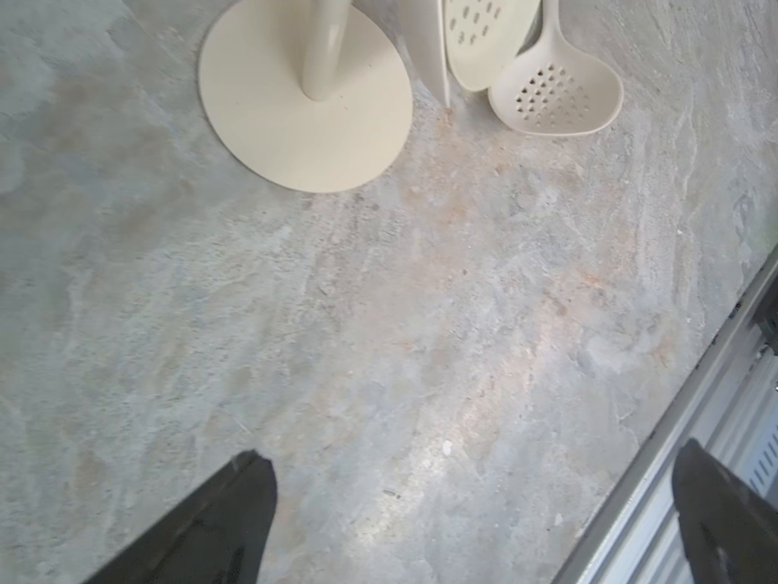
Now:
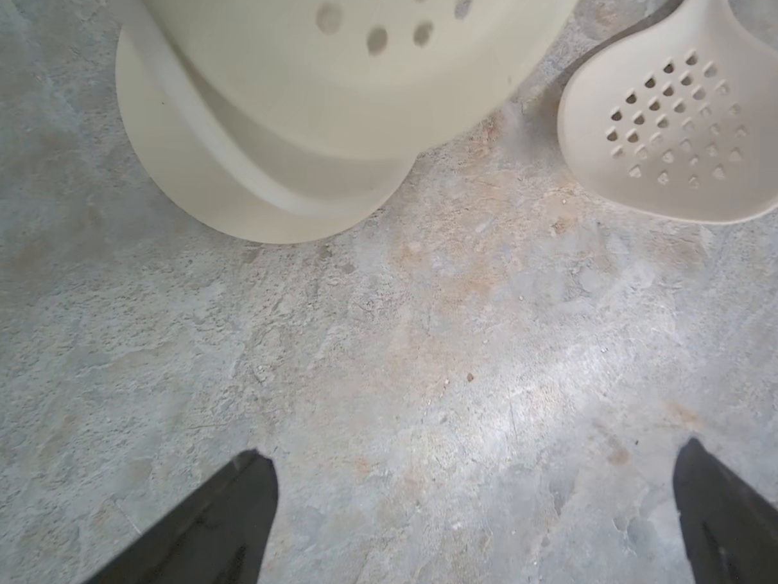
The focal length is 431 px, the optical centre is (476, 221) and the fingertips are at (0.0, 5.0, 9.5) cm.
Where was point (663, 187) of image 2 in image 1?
[554, 129]
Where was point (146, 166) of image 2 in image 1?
[226, 145]
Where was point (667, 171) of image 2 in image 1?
[554, 122]
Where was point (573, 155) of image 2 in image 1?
[503, 119]
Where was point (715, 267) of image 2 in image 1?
[587, 187]
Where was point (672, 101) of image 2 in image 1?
[546, 89]
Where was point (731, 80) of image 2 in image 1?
[574, 75]
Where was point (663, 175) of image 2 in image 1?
[552, 124]
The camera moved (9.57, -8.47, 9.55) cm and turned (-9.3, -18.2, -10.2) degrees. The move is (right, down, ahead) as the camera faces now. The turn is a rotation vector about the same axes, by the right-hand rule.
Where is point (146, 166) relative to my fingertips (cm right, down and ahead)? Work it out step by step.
In image 1: (226, 145)
Lens distortion: small
Without the rotation = (226, 145) rotated by (9.3, 18.2, 10.2) degrees = (399, 54)
Parallax in x = 399 - 146 = 253 px
Pixels from centre = 399 - 476 = -77 px
Depth = (focal length × move right - pixels from centre × move ahead) / parallax = (431 × 9.57 - (-77) × 9.55) / 253 = (4124.67 - (-735.35)) / 253 = 4860.02 / 253 = 19.2 cm
Right of the camera ≈ -14.7 cm
Down from the camera ≈ -2.3 cm
From the fingertips = (right, down, depth) - fingertips = (-14.7, -2.3, 19.2) - (0.0, 5.0, 9.5) = (-14.7, -7.3, 9.7) cm
Between the fingers? no
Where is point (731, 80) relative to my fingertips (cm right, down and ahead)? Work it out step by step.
In image 1: (574, 75)
Lens distortion: small, but non-square pixels can throw off triangulation
Depth by eye ≈ 22.1 cm
Right of the camera ≈ 13.1 cm
Down from the camera ≈ -6.8 cm
From the fingertips = (right, down, depth) - fingertips = (13.1, -6.8, 22.1) - (0.0, 5.0, 9.5) = (13.1, -11.8, 12.6) cm
Between the fingers? no
